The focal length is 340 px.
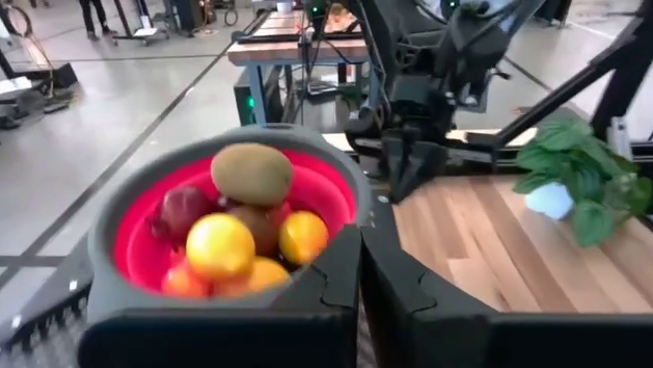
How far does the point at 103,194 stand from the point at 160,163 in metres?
2.233

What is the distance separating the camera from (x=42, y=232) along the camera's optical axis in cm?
187.3

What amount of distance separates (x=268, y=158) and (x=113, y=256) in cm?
12.8

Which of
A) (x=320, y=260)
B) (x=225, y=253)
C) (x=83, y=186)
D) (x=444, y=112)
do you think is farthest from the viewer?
(x=83, y=186)

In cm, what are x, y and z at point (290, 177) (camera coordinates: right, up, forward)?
(-3.0, 0.6, 28.1)

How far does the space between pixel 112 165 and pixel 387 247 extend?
2.790 meters

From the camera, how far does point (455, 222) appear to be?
524 millimetres

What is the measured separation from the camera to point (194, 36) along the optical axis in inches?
205.11

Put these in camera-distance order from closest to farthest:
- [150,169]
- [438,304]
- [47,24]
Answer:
[438,304] → [150,169] → [47,24]

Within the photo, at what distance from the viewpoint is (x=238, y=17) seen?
5.436 meters

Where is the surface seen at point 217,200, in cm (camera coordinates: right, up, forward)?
(-9.9, -1.5, 30.6)

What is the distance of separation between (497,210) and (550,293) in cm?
16.1

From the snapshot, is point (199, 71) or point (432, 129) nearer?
point (432, 129)

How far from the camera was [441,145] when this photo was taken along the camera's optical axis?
0.397m

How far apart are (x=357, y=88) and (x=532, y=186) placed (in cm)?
247.2

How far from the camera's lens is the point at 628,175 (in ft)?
1.505

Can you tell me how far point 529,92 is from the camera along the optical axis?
3.115 meters

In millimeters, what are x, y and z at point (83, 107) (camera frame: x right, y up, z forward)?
(-2404, 755, 3328)

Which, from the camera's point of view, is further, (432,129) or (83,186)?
(83,186)

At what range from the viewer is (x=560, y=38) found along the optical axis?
4.418 metres

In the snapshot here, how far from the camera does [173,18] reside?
4.893 metres
